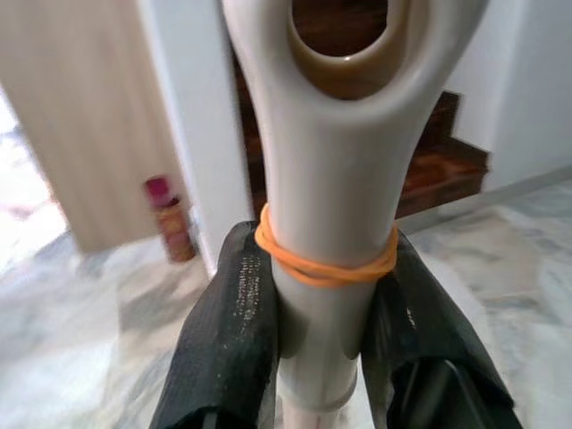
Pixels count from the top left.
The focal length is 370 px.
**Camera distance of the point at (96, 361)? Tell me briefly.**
967 mm from the camera.

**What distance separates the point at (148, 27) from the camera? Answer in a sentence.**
The point at (148, 27) sits about 814 mm away.

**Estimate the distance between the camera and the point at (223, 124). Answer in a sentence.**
I'd estimate 883 mm.

